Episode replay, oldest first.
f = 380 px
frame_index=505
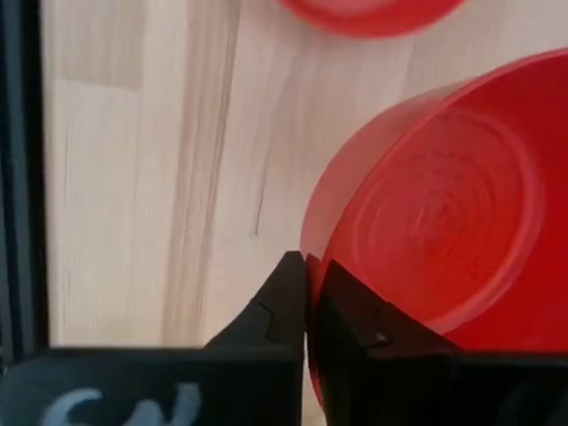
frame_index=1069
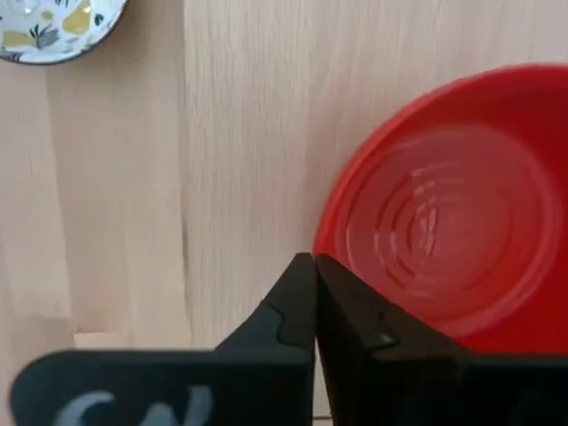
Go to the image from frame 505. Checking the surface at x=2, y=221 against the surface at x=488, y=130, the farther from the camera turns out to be the surface at x=2, y=221.
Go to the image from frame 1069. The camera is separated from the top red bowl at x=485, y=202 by 6.5 inches.
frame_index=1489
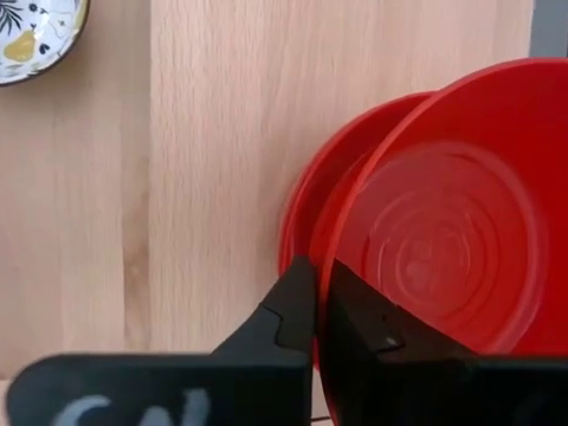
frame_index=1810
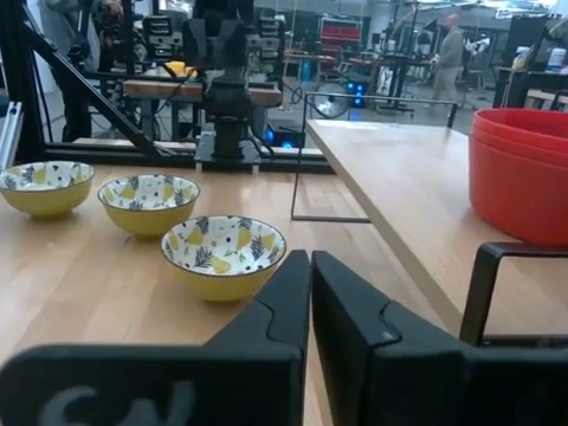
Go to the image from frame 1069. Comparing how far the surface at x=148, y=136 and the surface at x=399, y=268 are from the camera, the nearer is the surface at x=399, y=268.
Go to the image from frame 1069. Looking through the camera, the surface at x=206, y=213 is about 6.5 inches away.
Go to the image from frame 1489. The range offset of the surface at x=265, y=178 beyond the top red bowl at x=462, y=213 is 1.8 inches.
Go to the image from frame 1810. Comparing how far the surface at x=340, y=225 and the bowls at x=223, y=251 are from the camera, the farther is the surface at x=340, y=225.
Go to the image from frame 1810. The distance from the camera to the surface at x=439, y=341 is 2.4 inches.
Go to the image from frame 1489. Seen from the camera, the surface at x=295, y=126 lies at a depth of 7.4 inches.
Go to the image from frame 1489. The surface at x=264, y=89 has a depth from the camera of 7.1 inches.
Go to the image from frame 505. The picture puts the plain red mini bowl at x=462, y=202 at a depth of 5.7 inches.
